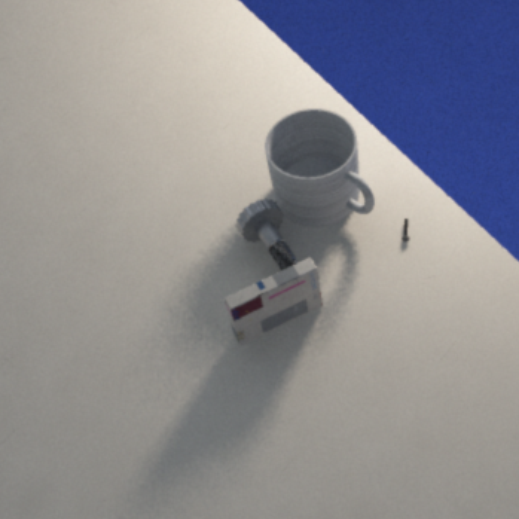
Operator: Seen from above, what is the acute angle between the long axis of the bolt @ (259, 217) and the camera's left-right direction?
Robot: approximately 63 degrees
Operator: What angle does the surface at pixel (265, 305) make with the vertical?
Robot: approximately 0 degrees
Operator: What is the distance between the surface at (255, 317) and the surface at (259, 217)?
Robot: approximately 12 cm
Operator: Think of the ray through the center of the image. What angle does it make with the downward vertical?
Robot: approximately 36 degrees
